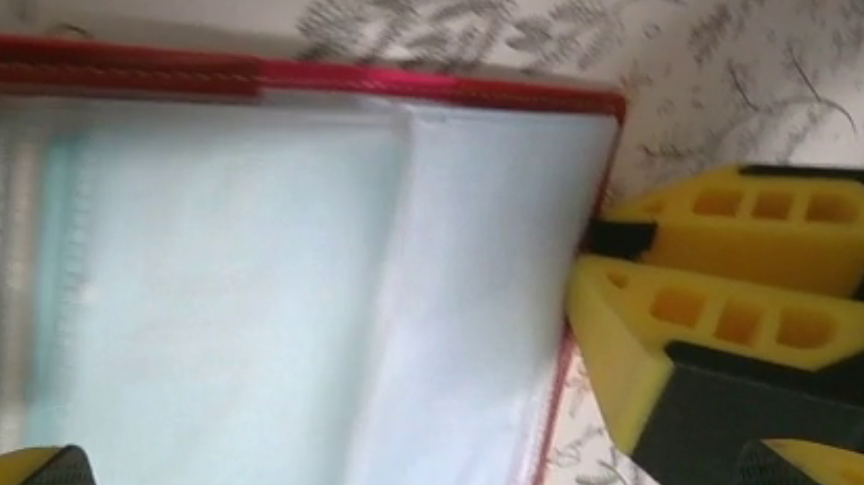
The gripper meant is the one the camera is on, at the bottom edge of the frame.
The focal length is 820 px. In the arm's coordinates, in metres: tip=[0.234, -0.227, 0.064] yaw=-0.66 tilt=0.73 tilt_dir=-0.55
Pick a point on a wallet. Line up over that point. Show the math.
Wallet: pixel (262, 281)
Spot straight below the gripper: (216, 328)
Gap right in the picture ~ 0.009 m
Gap up in the picture ~ 0.005 m
Picture right, in the arm's axes = (cos(yaw), sin(yaw)) = (cos(-0.66), sin(-0.66)) = (0.790, -0.613)
Picture up, in the arm's axes = (-sin(yaw), cos(yaw)) = (0.613, 0.790)
Move = gap right * picture right + gap up * picture up = 0.009 * (0.790, -0.613) + 0.005 * (0.613, 0.790) = (0.010, -0.002) m
Target = tip + move = (0.234, -0.227) + (0.010, -0.002) = (0.244, -0.229) m
Distance to move = sqrt(0.010**2 + (-0.002)**2) = 0.010 m
Lined up before moving (within 0.02 m)? 0.010 < 0.02, so yes
